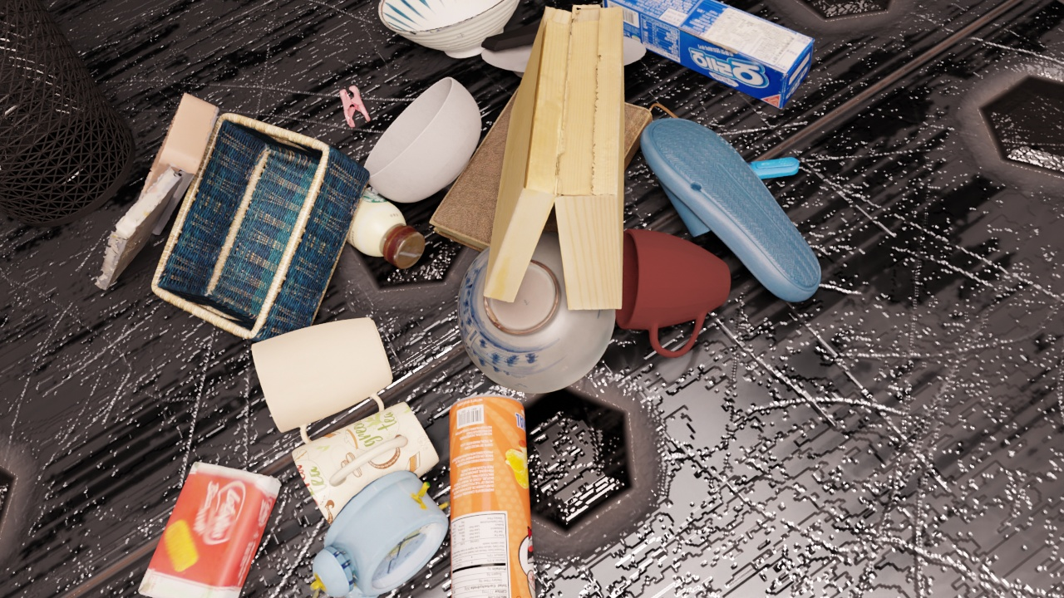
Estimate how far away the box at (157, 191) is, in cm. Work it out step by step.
Endpoints: (205, 101), (107, 288)
Physical span ≈ 20.2 cm
Apparent span = √((205 − 107)² + (288 − 101)²) = 211 px
Focal length ≈ 760 px
Distance = focal length × physical span ÷ apparent span = 760 × 20.2 ÷ 211 = 72.8 cm
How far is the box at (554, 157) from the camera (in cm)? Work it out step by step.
Endpoints: (577, 5), (569, 309)
Physical span ≈ 25.4 cm
Apparent span = √((577 − 569)² + (309 − 5)²) = 304 px
Distance = focal length × physical span ÷ apparent span = 760 × 25.4 ÷ 304 = 63.5 cm
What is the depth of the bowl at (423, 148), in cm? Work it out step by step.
Endpoints: (473, 97), (378, 192)
Physical span ≈ 13.5 cm
Apparent span = √((473 − 378)² + (192 − 97)²) = 134 px
Distance = focal length × physical span ÷ apparent span = 760 × 13.5 ÷ 134 = 76.6 cm
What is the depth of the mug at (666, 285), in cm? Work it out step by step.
Endpoints: (669, 233), (669, 357)
Physical span ≈ 10.7 cm
Apparent span = 357 − 233 = 124 px
Distance = focal length × physical span ÷ apparent span = 760 × 10.7 ÷ 124 = 65.6 cm
